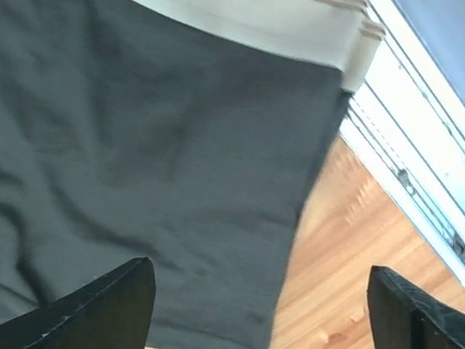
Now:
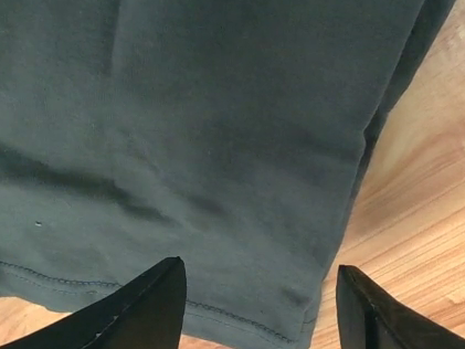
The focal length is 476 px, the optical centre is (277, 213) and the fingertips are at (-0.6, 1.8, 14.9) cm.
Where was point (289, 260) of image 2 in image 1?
[255, 292]
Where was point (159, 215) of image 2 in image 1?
[175, 267]
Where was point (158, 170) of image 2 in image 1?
[179, 237]
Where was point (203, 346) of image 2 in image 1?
out of view
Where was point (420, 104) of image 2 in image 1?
[321, 197]
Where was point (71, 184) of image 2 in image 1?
[127, 246]
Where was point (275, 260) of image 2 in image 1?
[245, 293]
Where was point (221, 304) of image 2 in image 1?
[208, 328]
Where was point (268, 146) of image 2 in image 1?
[243, 220]
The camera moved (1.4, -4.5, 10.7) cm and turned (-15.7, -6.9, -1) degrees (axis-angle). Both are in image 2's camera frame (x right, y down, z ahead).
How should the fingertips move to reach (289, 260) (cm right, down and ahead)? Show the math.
Same point in image 1: (255, 292)
Lens distortion: small
Corrected for the turn = (255, 292) rotated by (15.7, 6.9, 1) degrees = (312, 161)
Disparity in y = 161 − 260 = -99 px
Pixels from centre = 161 − 213 = -52 px
Depth = (focal length × move down − pixels from centre × move ahead) / disparity = (476 × (-4.5) − (-52) × 10.7) / (-99) = (-2142 − (-556.4)) / (-99) = -1585.6 / (-99) = 16.0 cm
Right of the camera = (x − centre x) × depth / focal length = (289 − 277) × 16.0 / 476 = 0.4 cm
Down from the camera = (y − centre y) × depth / focal length = (260 − 213) × 16.0 / 476 = 1.6 cm
From the fingertips = (right, down, depth) − fingertips = (0.4, 1.6, 16.0) − (-0.6, 1.8, 14.9) = (1.0, -0.2, 1.1) cm
Between the fingers? maybe
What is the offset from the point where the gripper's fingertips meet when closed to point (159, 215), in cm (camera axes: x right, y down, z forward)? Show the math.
Same point in image 1: (175, 267)
Lens distortion: small
Corrected for the turn = (175, 267) rotated by (15.7, 6.9, 1) degrees = (234, 134)
Disparity in y = 134 − 215 = -81 px
Pixels from centre = 134 − 213 = -79 px
Depth = (focal length × move down − pixels from centre × move ahead) / disparity = (476 × (-4.5) − (-79) × 10.7) / (-81) = (-2142 − (-845.3)) / (-81) = -1296.7 / (-81) = 16.0 cm
Right of the camera = (x − centre x) × depth / focal length = (159 − 277) × 16.0 / 476 = -4.0 cm
Down from the camera = (y − centre y) × depth / focal length = (215 − 213) × 16.0 / 476 = 0.1 cm
From the fingertips = (right, down, depth) − fingertips = (-4.0, 0.1, 16.0) − (-0.6, 1.8, 14.9) = (-3.4, -1.7, 1.1) cm
Between the fingers? no
